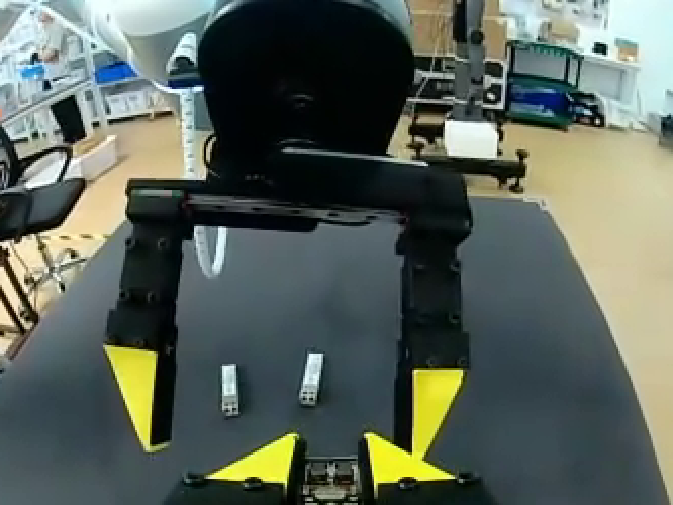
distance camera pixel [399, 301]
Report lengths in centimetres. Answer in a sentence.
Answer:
Looking through the camera, pixel [399, 301] is about 45.2 cm away.
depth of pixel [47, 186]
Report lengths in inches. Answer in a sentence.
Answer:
Pixel [47, 186] appears at a camera distance of 60.6 in.
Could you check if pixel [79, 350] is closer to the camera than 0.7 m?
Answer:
Yes
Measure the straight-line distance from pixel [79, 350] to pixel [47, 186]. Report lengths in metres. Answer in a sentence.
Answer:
Measured point to point, pixel [79, 350] and pixel [47, 186] are 1.550 m apart.
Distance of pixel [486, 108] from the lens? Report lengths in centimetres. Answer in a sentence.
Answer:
Measured from the camera, pixel [486, 108] is 305.9 cm away.
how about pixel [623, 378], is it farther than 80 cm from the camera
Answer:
No
